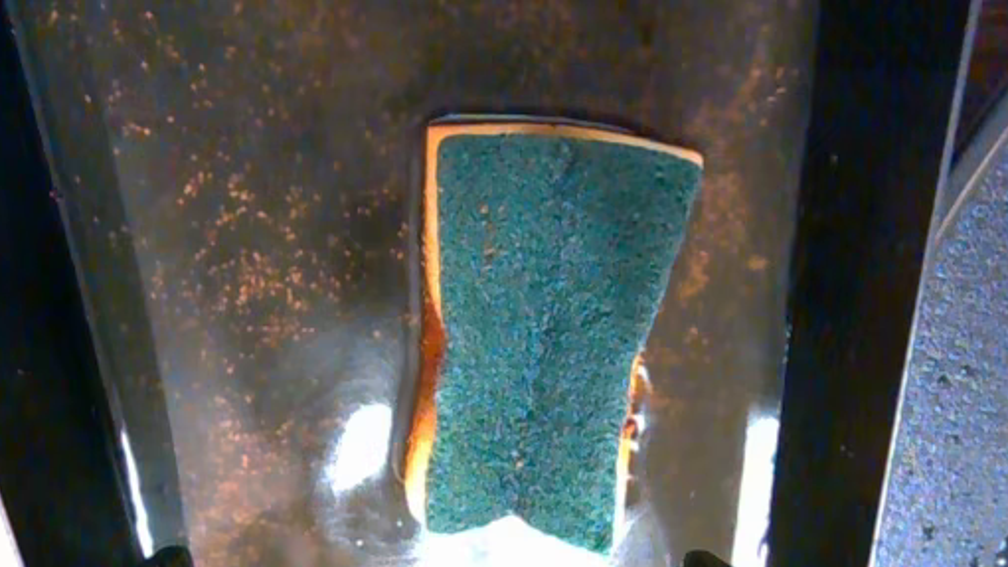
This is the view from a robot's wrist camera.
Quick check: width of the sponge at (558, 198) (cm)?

4.4 cm

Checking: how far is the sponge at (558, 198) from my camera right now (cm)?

11.9 cm

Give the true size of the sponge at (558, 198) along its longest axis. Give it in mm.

81 mm

